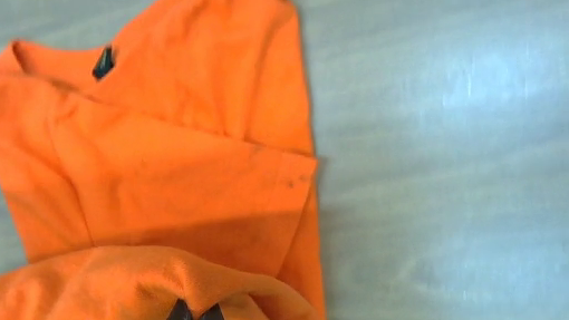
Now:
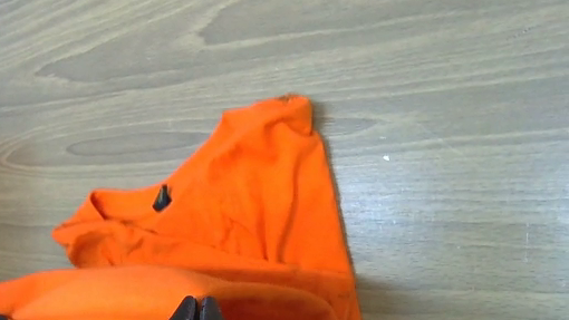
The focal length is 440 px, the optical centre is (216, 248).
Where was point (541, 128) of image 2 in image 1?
[420, 25]
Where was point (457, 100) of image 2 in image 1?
[346, 8]
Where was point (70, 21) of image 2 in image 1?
out of view
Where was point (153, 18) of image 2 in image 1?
out of view
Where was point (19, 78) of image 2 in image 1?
out of view
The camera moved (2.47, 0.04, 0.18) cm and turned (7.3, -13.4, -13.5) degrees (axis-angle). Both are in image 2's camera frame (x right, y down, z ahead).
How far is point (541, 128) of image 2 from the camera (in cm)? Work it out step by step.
Same point in image 1: (420, 25)
Lens distortion: too large to triangulate
Depth by eye ≈ 19.3 cm
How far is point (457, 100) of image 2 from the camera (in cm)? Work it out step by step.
Same point in image 1: (346, 8)
Lens distortion: small
Corrected for the turn = (346, 8) rotated by (-7.3, 13.4, 13.5) degrees = (508, 104)
Disparity in x = 508 − 457 = 51 px
Pixels from centre = 508 − 216 = 292 px
Depth = (focal length × move right − pixels from centre × move ahead) ÷ disparity = (440 × 2.47 − 292 × 0.18) ÷ 51 = (1086.8 − 52.56) ÷ 51 = 1034.24 ÷ 51 = 20.3 cm
